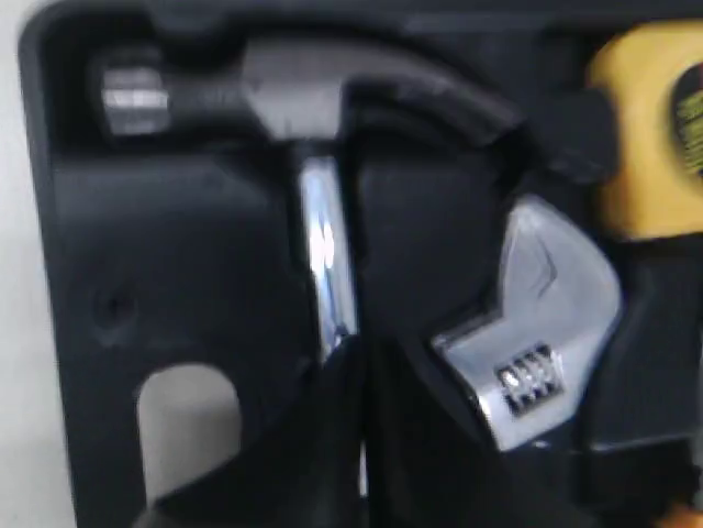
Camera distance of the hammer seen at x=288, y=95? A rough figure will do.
0.13 m
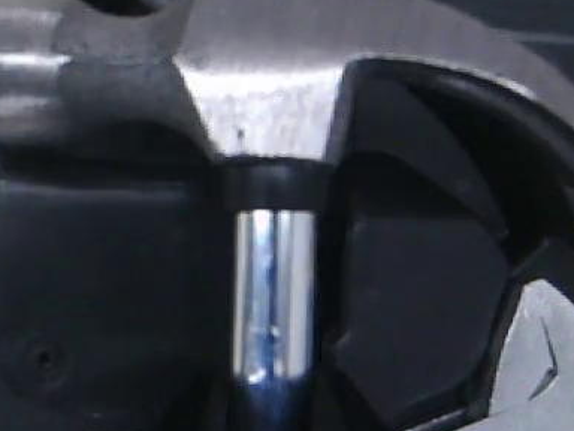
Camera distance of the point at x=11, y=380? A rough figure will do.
0.13 m
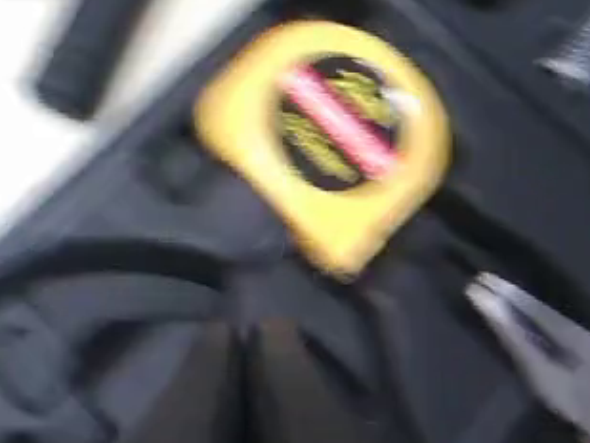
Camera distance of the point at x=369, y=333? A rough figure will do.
0.27 m
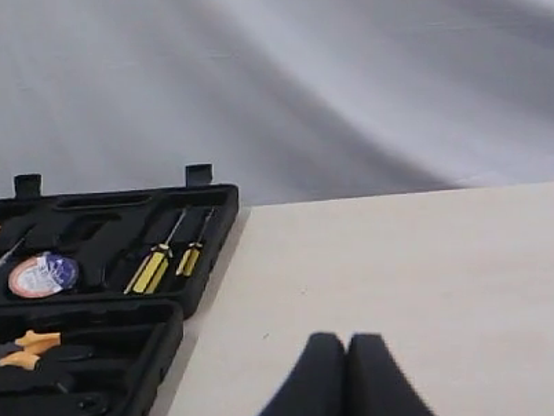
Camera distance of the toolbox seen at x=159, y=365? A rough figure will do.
0.45 m
